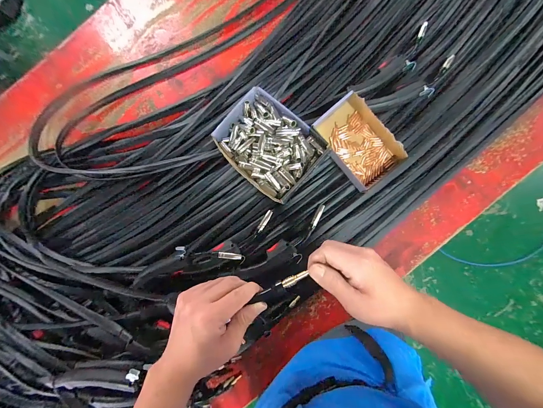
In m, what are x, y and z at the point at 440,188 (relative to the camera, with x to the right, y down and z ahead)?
(0.428, -0.040, 0.620)

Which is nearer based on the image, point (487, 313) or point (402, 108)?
point (402, 108)

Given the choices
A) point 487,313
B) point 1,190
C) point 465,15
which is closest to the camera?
point 465,15

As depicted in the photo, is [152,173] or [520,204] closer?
[152,173]

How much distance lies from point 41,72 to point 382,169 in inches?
43.21

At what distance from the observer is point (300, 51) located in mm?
692

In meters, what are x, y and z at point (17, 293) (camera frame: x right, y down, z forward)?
(-0.680, 0.241, 0.659)

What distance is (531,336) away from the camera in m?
1.133

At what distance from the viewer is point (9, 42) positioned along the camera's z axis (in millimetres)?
1810

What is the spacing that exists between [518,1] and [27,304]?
1493 mm

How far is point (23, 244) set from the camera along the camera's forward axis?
2.284ft

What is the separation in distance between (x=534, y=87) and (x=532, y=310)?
3.744 ft

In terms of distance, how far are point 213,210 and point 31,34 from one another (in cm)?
239.1

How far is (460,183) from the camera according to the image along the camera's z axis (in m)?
0.623

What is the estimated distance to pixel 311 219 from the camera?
0.593 m

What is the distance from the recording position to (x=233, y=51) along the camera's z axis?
0.755m

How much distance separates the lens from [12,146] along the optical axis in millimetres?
790

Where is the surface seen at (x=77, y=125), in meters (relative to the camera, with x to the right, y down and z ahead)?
(-0.571, -0.229, 0.723)

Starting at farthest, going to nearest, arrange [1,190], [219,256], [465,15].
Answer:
[1,190] > [465,15] > [219,256]

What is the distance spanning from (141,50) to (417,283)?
1.555 meters

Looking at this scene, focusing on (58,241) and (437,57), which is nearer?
(437,57)

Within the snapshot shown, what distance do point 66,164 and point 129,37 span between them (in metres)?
0.449

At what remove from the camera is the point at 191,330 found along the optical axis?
27.6 cm
